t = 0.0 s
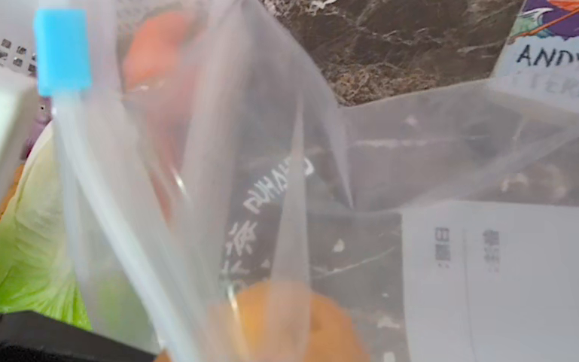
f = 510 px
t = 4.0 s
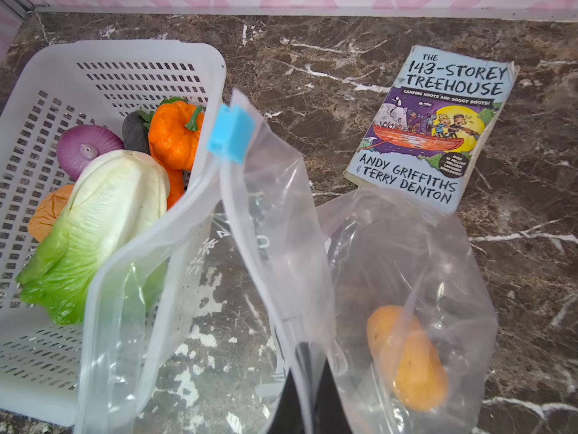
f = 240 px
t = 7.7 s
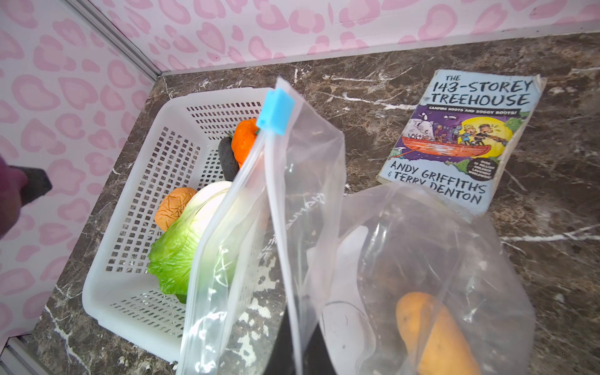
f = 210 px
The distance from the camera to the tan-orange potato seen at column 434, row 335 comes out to 8.4 in.
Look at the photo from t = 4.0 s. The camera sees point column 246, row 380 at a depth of 11.4 in.
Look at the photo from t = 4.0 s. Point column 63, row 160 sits 12.9 in from the camera.
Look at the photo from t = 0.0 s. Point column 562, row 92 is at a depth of 11.2 in.
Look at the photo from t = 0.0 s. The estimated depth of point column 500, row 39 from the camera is 12.9 in.
